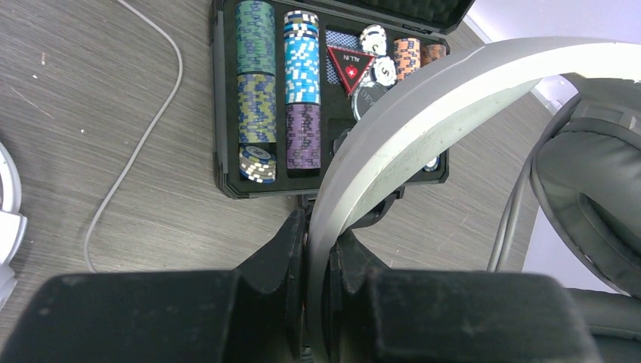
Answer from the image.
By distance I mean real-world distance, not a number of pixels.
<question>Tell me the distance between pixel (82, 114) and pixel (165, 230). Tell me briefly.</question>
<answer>Looks like 13.4 cm.</answer>
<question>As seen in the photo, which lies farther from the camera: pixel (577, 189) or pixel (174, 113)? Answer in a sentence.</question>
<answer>Pixel (174, 113) lies farther out.</answer>
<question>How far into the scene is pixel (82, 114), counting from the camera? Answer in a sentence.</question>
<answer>Pixel (82, 114) sits about 30.1 cm away.</answer>
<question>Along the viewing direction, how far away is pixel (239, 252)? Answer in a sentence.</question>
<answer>It's about 38.4 cm away.</answer>
